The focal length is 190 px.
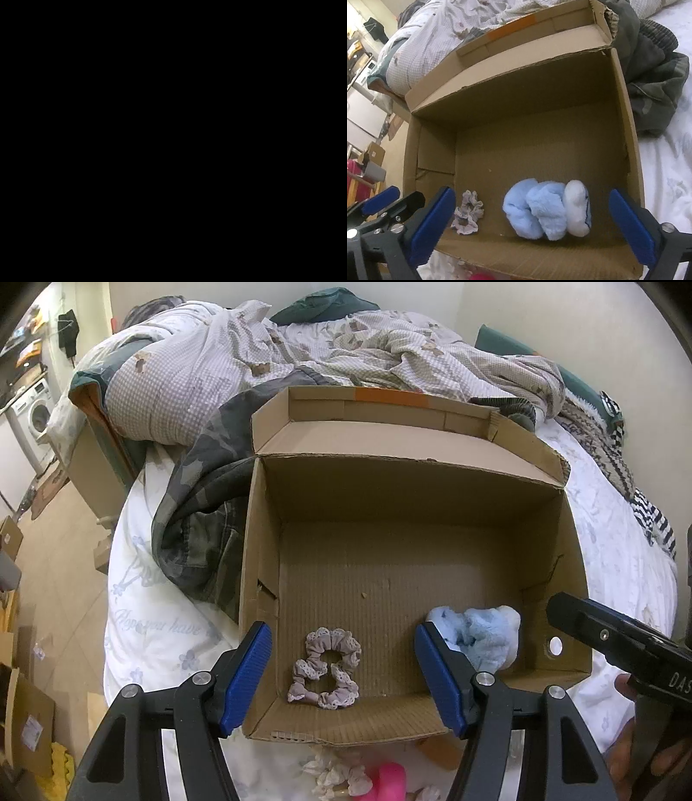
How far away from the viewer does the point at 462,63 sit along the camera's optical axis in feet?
1.216

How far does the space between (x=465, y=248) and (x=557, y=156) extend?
0.162 meters

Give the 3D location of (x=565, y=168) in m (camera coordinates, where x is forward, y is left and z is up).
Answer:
(0.226, -0.057, -0.035)

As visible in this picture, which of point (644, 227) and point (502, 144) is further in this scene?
point (502, 144)

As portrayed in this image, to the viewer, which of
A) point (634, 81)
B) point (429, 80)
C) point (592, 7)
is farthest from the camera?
point (429, 80)

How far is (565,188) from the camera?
18.0 cm

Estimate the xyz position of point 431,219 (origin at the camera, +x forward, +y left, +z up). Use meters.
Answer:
(0.081, 0.045, -0.040)

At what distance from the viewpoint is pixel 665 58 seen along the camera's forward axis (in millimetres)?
172

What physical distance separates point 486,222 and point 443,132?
168mm

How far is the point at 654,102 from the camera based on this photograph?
0.576 feet

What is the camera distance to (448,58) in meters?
0.341

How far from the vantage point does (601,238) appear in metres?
0.177

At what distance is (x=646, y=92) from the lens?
0.177 m

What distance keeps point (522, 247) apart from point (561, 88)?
0.187 metres

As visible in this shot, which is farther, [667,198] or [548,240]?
[548,240]

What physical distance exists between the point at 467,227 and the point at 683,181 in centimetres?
30.2

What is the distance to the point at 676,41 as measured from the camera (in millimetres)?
159

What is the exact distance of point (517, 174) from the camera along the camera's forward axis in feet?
0.841

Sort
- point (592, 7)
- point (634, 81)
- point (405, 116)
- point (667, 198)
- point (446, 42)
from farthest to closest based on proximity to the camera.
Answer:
point (405, 116), point (446, 42), point (592, 7), point (634, 81), point (667, 198)

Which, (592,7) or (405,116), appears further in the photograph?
(405,116)

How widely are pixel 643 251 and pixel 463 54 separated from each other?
1.369ft

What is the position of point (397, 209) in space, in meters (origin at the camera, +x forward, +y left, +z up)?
(0.133, 0.109, -0.061)

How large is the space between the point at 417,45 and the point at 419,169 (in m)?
0.436
